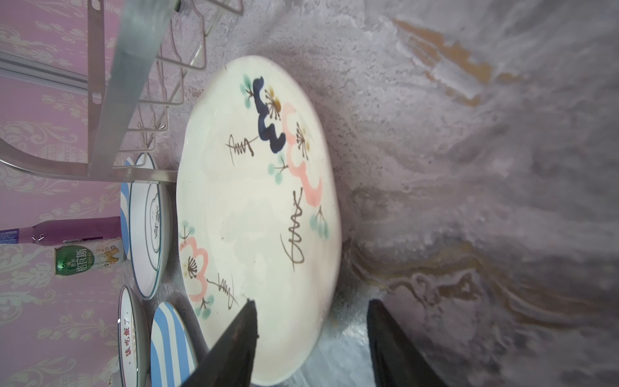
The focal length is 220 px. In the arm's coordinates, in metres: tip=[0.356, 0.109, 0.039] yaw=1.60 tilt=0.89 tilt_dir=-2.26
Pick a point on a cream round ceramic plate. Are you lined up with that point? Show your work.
Cream round ceramic plate: at (261, 234)
Spot straight below the gripper: (318, 307)
Error right in the image ≈ -0.063 m
Error up in the image ≈ 0.024 m
Image right, in the arm's axes = (cos(yaw), sin(yaw)) = (cos(1.60), sin(1.60)) = (-0.029, 1.000)
Image up, in the arm's axes = (-sin(yaw), cos(yaw)) = (-1.000, -0.029)
Move = error right · image right + error up · image up = -0.063 · (-0.029, 1.000) + 0.024 · (-1.000, -0.029) = (-0.022, -0.064) m
Target = tip + move = (0.356, 0.109) + (-0.022, -0.064) = (0.334, 0.045) m
Length of the move = √((-0.022)² + (-0.064)²) = 0.068 m
Lined up (within 0.02 m)? 0.068 ≥ 0.02, so no
